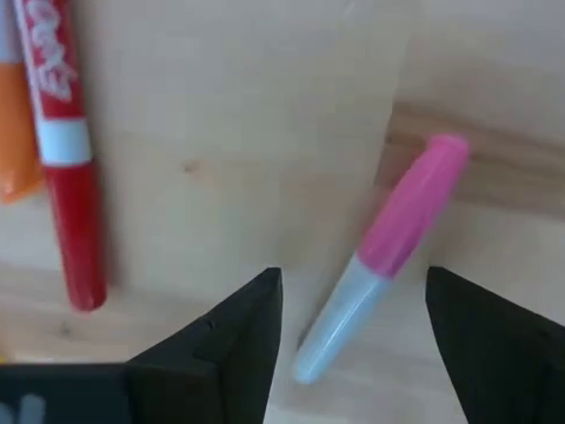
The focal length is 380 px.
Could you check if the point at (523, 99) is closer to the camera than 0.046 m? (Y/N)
N
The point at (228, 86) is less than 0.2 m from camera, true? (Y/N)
Y
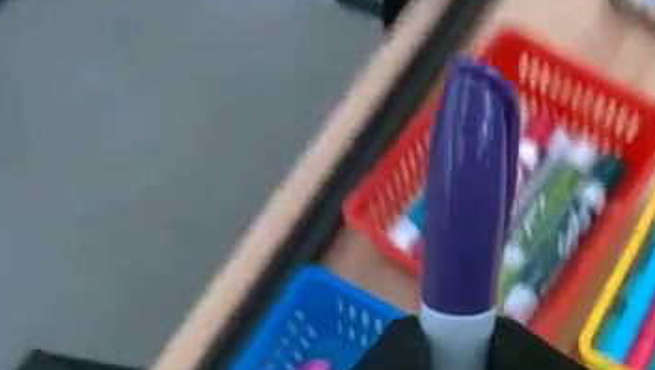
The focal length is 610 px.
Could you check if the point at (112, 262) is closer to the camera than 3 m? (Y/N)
Y
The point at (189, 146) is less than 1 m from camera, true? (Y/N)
N
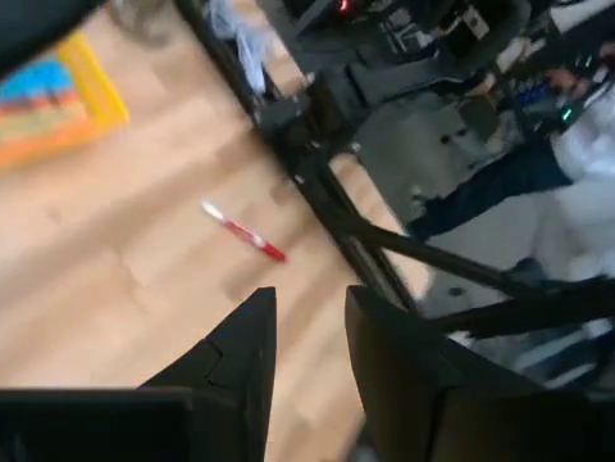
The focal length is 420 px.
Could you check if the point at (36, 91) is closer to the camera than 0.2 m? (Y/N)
N
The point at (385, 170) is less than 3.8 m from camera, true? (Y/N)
Y
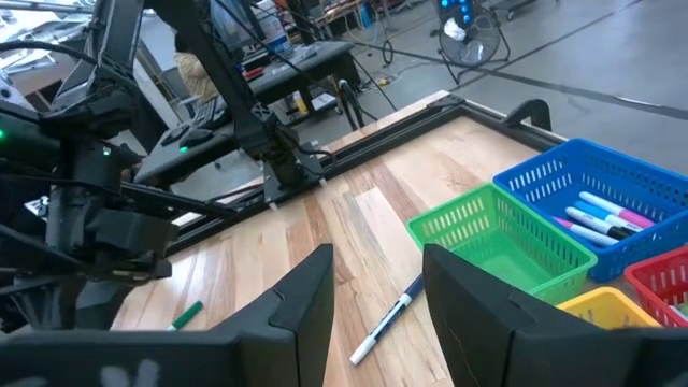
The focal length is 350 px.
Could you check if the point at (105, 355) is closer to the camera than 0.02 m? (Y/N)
N
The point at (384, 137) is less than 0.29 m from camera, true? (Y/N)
N
